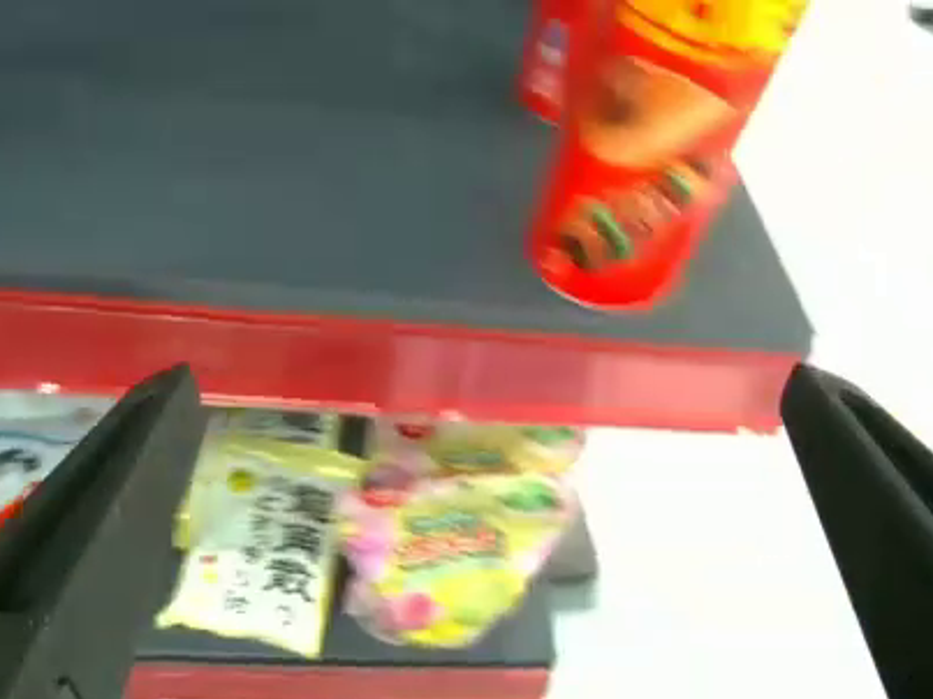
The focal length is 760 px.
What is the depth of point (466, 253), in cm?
31.9
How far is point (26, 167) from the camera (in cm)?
31.7
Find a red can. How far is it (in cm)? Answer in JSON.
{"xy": [674, 56], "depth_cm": 22.4}
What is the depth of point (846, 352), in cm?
172.4
